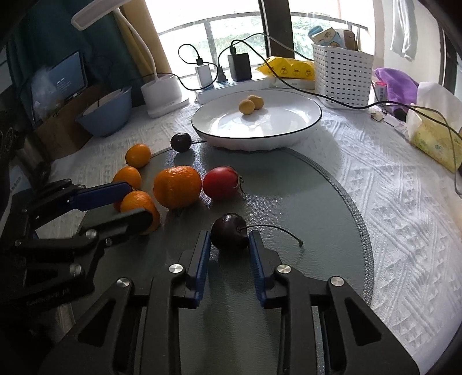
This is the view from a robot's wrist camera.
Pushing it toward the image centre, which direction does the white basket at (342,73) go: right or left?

Left

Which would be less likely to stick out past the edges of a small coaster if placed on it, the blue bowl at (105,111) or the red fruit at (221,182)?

The red fruit

